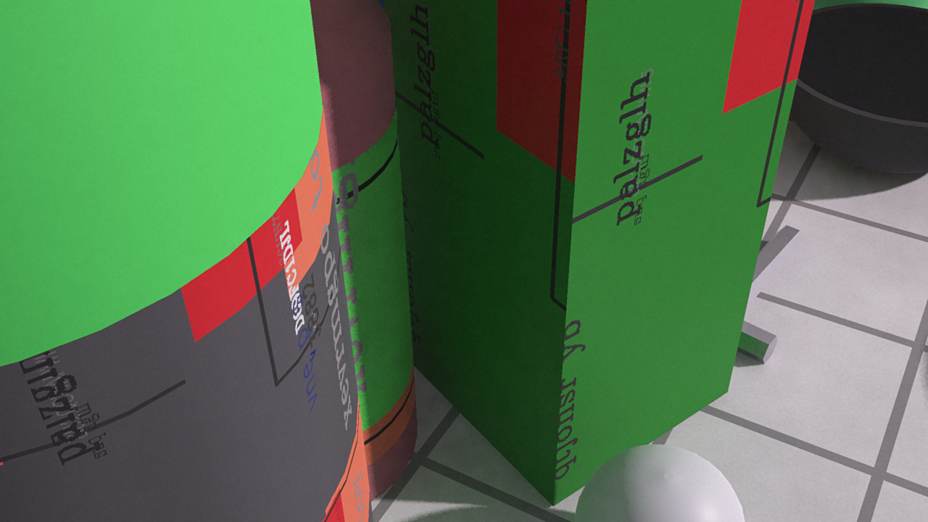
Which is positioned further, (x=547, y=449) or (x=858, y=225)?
(x=858, y=225)

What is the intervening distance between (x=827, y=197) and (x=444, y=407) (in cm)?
17.3

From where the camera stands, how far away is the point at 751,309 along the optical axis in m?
0.33

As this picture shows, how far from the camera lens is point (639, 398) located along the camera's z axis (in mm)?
264

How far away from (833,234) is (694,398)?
10.7cm

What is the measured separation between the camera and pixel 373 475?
0.26 metres

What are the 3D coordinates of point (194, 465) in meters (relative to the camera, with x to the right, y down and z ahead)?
(-0.031, 0.023, 0.115)

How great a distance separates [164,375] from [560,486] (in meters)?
0.17

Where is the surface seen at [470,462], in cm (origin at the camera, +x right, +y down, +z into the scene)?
(0.2, 5.6, 27.9)

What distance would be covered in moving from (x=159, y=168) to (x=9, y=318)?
0.062 ft

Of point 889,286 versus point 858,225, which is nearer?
point 889,286

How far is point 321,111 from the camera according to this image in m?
0.13

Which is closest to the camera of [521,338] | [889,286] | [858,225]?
[521,338]

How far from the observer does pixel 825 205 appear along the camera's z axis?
0.37 metres

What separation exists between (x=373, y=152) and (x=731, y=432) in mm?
142

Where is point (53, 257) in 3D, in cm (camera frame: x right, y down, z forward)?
(-3.7, 0.0, 9.0)

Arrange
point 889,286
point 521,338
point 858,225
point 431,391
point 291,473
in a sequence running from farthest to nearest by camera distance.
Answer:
point 858,225
point 889,286
point 431,391
point 521,338
point 291,473

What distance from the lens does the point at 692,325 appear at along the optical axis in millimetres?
261

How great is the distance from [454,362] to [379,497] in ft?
0.14

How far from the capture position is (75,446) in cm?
10.3

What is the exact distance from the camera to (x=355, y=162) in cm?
20.5

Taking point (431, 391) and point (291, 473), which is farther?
point (431, 391)

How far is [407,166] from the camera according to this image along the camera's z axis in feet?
0.84
